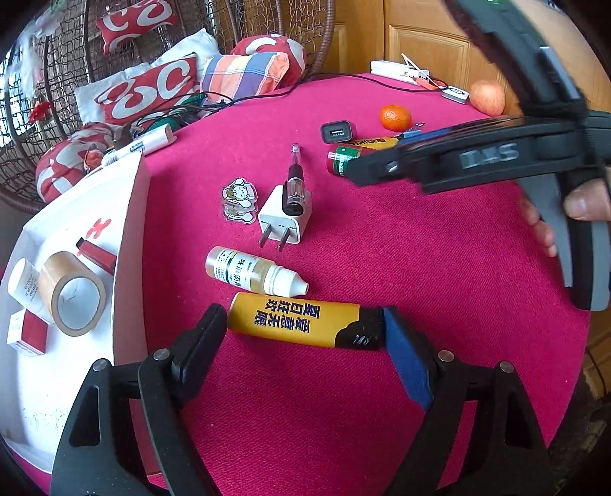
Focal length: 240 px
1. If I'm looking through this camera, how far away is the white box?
129mm
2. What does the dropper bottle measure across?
19mm
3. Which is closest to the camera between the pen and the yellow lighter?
the yellow lighter
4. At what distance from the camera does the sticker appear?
164mm
